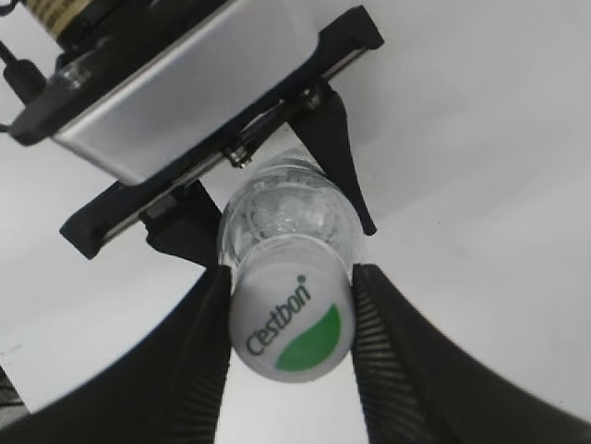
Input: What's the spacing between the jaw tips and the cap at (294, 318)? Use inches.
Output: 0.6 inches
